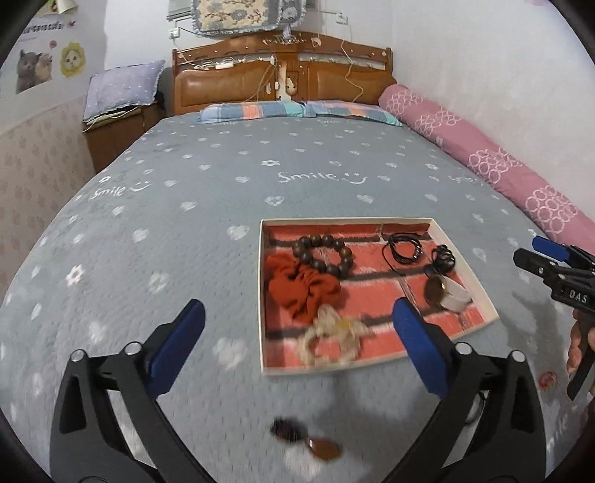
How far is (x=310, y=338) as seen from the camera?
232 millimetres

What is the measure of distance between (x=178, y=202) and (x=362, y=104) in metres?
1.565

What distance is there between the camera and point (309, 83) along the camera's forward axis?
1.450 meters

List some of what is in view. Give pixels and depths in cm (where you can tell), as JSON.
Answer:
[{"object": "black cord bracelet", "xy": [405, 249]}, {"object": "black clip", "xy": [443, 260], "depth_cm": 30.5}, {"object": "wooden headboard", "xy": [283, 82], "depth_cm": 142.0}, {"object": "grey quilt", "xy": [223, 186], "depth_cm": 53.2}, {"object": "white-rimmed tray", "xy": [261, 297], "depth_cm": 26.2}, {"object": "orange scrunchie", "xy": [298, 288], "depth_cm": 26.6}]

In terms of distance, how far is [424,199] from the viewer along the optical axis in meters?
0.527

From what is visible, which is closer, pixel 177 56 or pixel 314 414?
pixel 314 414

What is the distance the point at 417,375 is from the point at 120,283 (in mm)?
439

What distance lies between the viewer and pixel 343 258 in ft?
1.103

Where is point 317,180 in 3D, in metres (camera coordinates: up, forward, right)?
(0.142, 0.566, 0.051)

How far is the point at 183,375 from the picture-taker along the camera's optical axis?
0.200 meters

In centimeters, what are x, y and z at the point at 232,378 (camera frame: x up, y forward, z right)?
(-15.4, 20.7, -7.0)

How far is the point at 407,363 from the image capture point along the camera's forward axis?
0.728 feet

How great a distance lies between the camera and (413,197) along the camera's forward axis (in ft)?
1.748

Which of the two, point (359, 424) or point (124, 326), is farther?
point (124, 326)

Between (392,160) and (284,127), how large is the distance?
0.539 meters

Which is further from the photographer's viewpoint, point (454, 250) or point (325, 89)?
point (325, 89)

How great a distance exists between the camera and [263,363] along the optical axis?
0.193 m

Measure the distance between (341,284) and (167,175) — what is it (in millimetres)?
577
